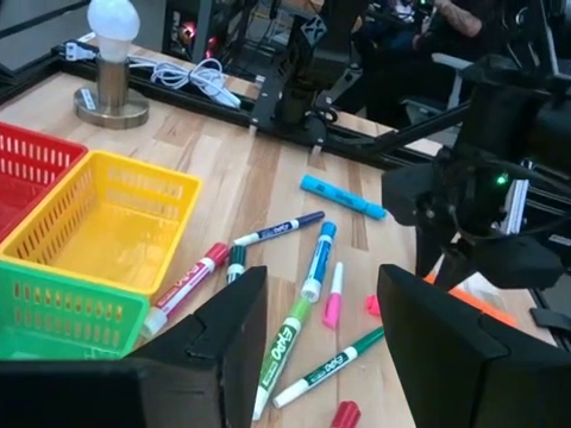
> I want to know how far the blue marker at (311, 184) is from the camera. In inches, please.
Approximately 20.8 in.
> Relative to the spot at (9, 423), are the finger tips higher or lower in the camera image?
The finger tips are higher in the camera image.
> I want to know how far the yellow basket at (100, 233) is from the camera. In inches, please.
Approximately 14.8 in.
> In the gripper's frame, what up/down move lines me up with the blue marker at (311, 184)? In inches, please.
The up/down offset of the blue marker at (311, 184) from the tool axis, in the tool frame, is 3.3 in down.
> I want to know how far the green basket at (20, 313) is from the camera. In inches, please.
Approximately 10.9 in.
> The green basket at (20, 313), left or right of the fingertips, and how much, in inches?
From here, 8.2 in to the left.
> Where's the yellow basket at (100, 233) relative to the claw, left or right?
Hmm, left.
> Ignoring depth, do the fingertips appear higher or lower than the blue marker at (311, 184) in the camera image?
The fingertips are lower in the camera image.
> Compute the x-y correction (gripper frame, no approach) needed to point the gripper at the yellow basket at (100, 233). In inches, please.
Go 7.8 in to the left and 3.4 in down.
